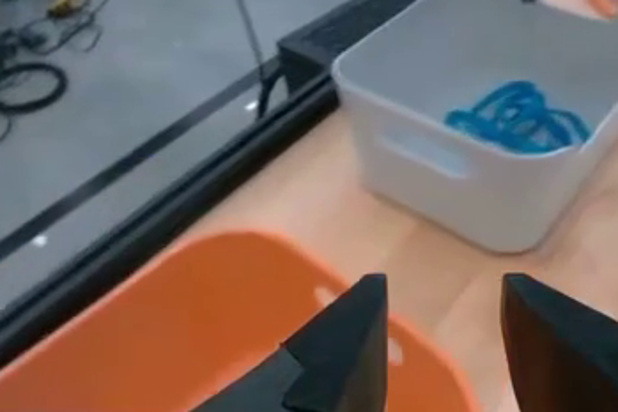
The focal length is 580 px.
How far in front of the end effector tip, along its axis, is the orange basket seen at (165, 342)? I need it in cm. Just the number.
11.3
Please report the left/right offset of the orange basket from the gripper. I need it in cm. Just the number. Use signs: + is right.
-10.7
From the wrist camera's point of view, how high or low is the orange basket relative to the gripper's aim? I need it in cm. Just the number. Count up as positive.
-8.1
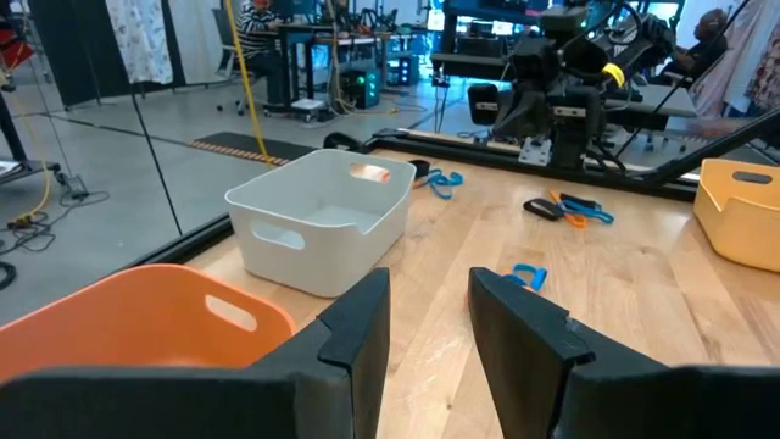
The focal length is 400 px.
How far in front of the end effector tip, along its axis, is the orange basket seen at (159, 316)? I need it in cm. Just the number.
13.7
Please report the left/right offset of the orange basket seen at (159, 316) from the gripper. I need it in cm. Just the number. Count right as positive.
-17.4
From the wrist camera's point of view, how high or low is the orange basket seen at (159, 316) relative to the gripper's aim? I need it in cm. Just the number. Count up as positive.
-9.8
